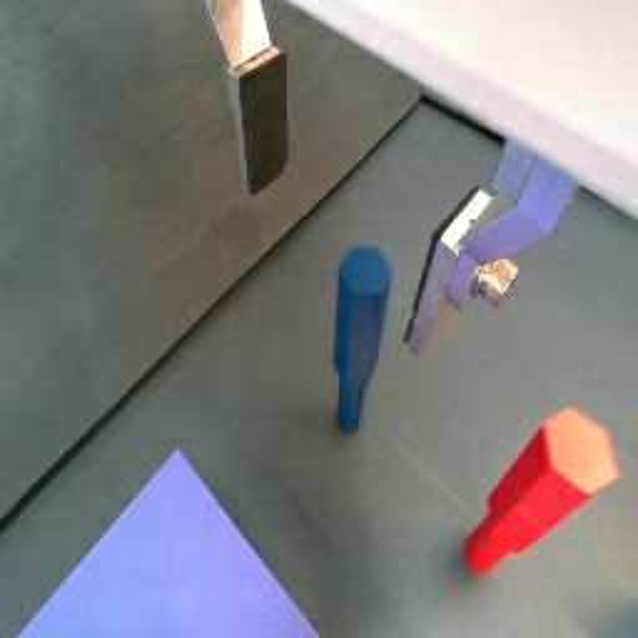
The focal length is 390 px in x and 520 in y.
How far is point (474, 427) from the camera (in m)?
0.24
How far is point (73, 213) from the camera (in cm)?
22.4
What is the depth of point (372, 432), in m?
0.24
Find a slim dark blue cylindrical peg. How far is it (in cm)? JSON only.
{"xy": [365, 272], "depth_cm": 16.1}
